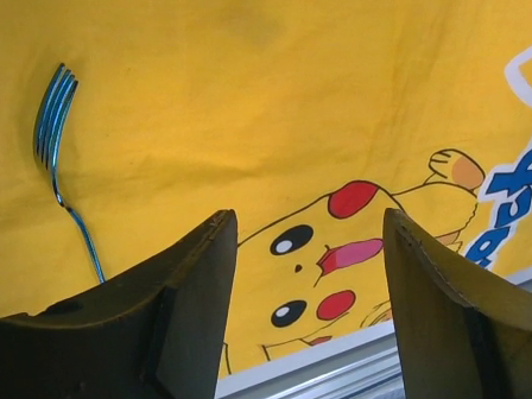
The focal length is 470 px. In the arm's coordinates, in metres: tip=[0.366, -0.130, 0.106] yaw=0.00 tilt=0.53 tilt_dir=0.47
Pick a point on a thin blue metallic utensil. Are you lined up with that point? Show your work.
Thin blue metallic utensil: pixel (59, 94)
Where the gripper would land: (221, 101)
Offset right in the image: about -0.062 m
Offset up in the image: about 0.022 m
Image right, in the arm's axes = (cos(yaw), sin(yaw)) = (cos(0.00), sin(0.00)) = (1.000, 0.000)
Image up, in the arm's axes = (-sin(yaw), cos(yaw)) = (0.000, 1.000)
Move = offset right * image right + offset up * image up = -0.062 * (1.000, 0.000) + 0.022 * (0.000, 1.000) = (-0.062, 0.022) m
New position = tip + move = (0.366, -0.130) + (-0.062, 0.022) = (0.304, -0.108) m
Length of the move = sqrt((-0.062)^2 + 0.022^2) = 0.066 m
Lined up (within 0.02 m)? 0.066 >= 0.02, so no
